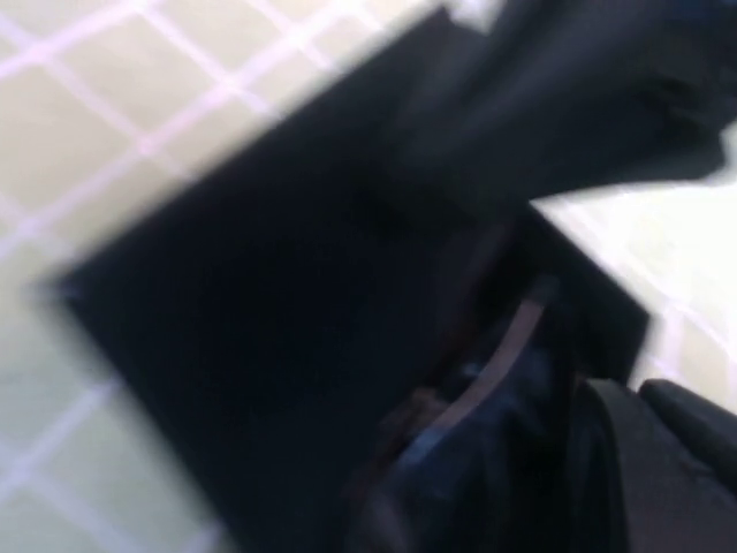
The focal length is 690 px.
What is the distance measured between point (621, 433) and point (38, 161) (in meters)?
0.16

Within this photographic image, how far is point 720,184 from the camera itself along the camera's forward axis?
395 millimetres

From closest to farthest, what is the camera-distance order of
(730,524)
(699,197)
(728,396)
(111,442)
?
(730,524) < (111,442) < (728,396) < (699,197)

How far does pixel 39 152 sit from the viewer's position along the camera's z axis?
0.18 meters

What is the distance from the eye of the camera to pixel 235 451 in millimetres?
167

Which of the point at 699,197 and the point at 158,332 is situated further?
the point at 699,197

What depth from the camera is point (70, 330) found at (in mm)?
163

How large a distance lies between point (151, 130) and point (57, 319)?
0.07 meters

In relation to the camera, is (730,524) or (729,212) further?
(729,212)

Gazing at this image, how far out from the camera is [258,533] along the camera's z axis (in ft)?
0.53

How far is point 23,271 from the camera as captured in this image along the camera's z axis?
165 mm

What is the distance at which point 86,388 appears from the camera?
159 mm

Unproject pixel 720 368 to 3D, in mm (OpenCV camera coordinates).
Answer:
(152, 35, 301)

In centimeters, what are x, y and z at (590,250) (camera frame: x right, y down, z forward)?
(9.6, -1.5, 29.7)

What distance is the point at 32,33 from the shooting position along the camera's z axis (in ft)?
0.66

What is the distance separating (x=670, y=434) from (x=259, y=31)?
21.3cm

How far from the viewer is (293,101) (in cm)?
24.3

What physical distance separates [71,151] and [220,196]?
0.04m

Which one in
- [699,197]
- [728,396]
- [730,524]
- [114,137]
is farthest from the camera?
[699,197]

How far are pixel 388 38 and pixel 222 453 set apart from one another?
0.20 metres

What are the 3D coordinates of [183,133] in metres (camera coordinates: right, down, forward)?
(-0.055, -0.046, 0.211)

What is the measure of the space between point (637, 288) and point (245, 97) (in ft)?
0.60

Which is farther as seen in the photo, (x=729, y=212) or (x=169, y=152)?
(x=729, y=212)
